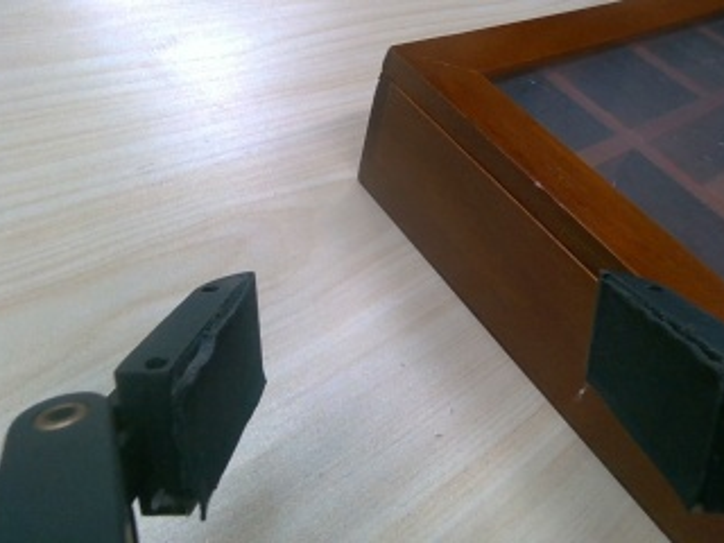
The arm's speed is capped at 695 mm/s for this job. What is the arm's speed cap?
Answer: The arm's speed is capped at 695 mm/s.
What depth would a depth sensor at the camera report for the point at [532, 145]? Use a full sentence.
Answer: Judging by eye, the point at [532, 145] is 152 mm from the camera.
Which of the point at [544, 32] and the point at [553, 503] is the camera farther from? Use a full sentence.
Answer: Given the point at [544, 32] and the point at [553, 503], the farther one from the lens is the point at [544, 32].
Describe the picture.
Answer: A gripper's dark jaws are open over a pale wood-grain surface, with the corner of a brown wooden box with a paned lid at the right.
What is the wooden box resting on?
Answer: A pale wood-grain surface.
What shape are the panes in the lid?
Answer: The panes in the lid look rectangular.
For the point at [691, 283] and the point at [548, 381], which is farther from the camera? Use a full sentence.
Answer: Looking at the point at [691, 283] and the point at [548, 381], the one further back is the point at [548, 381].
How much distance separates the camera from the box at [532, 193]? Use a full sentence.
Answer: Measured from the camera, the box at [532, 193] is 143 mm away.
